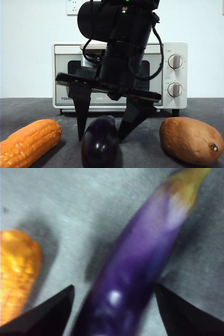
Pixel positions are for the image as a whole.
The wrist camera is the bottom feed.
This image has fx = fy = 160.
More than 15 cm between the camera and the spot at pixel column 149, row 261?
no

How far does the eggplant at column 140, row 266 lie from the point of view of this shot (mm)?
90 mm

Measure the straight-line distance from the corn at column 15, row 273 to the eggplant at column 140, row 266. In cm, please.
9.4 cm

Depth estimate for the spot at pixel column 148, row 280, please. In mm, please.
94 mm

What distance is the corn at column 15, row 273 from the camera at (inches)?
4.7 in

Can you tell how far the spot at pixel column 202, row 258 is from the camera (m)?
0.117 m

